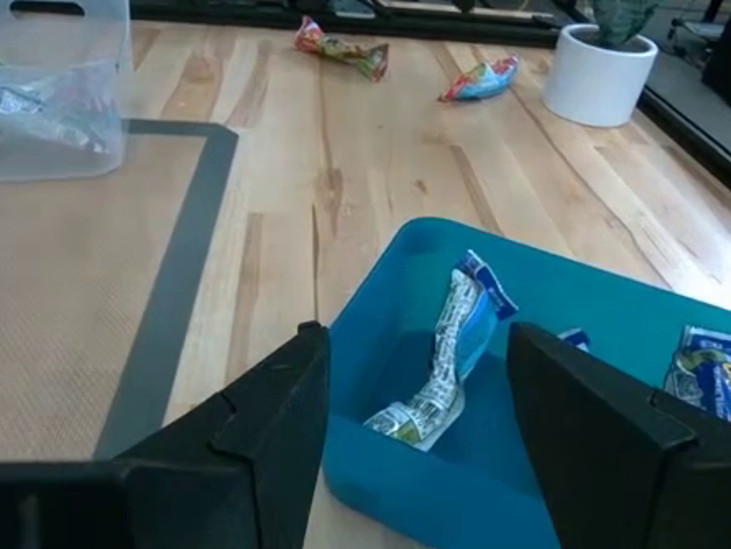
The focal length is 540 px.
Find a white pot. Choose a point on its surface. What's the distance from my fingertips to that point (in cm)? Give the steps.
Where the fingertips would meet: pixel (430, 352), depth ≈ 10.9 cm
White pot: pixel (597, 79), depth ≈ 51.3 cm
Forward = object depth - fingertip depth = 51.3 - 10.9 = 40.4 cm
Right of the fingertips ≈ 20.0 cm
Down from the fingertips ≈ -19.3 cm
Distance = sqrt(forward^2 + right^2 + down^2) = sqrt(40.4^2 + 20.0^2 + (-19.3)^2) = 49.0 cm
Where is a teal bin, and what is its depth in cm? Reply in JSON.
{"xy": [454, 493], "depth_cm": 17.5}
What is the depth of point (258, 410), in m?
0.069
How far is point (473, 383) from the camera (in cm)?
26.9
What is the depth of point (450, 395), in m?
0.220
